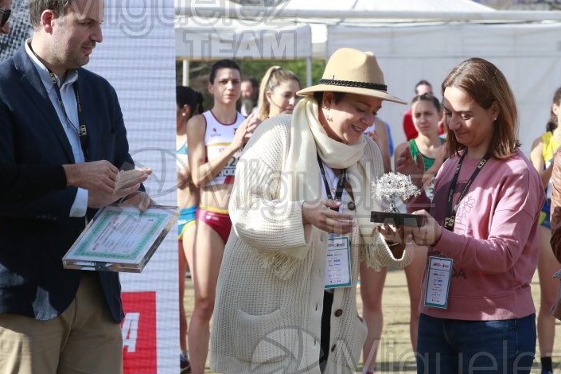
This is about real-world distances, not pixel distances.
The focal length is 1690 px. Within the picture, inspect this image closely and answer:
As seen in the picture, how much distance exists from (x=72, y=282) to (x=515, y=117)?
1848 mm

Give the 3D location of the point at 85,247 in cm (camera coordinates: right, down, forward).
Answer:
(-65, 20, 562)

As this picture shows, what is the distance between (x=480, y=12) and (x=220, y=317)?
17104mm

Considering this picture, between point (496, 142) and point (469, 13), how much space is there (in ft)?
54.0

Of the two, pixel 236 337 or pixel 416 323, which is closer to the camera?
pixel 236 337

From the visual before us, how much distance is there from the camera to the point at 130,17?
32.7 feet

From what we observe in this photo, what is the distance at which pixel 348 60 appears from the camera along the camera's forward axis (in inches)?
247

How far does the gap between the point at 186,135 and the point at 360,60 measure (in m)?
6.11

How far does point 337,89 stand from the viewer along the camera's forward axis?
6152 millimetres

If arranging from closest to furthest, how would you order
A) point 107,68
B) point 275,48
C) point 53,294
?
point 53,294 < point 107,68 < point 275,48

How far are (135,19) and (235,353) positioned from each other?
4.15m

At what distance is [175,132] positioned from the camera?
10.1 metres

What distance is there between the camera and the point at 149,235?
19.2 feet

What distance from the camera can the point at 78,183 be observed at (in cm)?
560

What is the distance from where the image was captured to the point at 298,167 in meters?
6.13

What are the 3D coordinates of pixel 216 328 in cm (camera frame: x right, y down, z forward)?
(-24, 53, 631)

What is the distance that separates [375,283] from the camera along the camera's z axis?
11299 mm

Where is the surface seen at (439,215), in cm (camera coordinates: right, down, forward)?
(62, 11, 660)

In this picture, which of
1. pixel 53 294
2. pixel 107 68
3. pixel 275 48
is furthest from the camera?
pixel 275 48

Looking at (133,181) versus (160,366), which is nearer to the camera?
(133,181)

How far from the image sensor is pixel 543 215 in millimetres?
11692

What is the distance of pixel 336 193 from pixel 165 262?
399cm
